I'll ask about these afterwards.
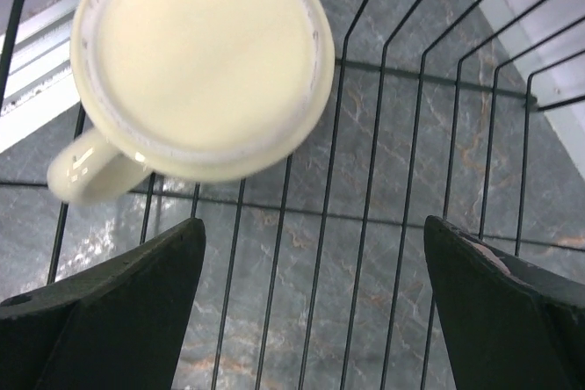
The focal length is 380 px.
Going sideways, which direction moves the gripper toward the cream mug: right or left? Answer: left
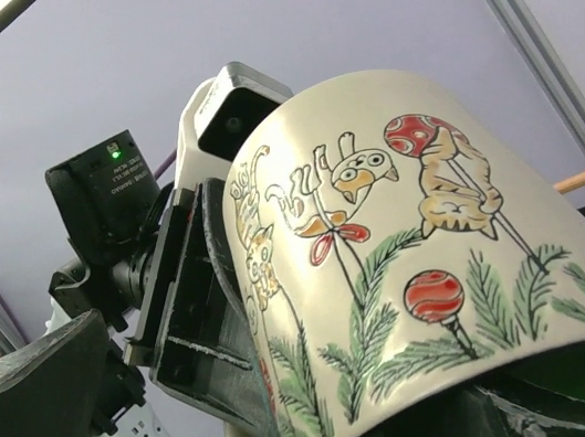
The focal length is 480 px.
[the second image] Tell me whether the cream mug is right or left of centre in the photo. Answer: right
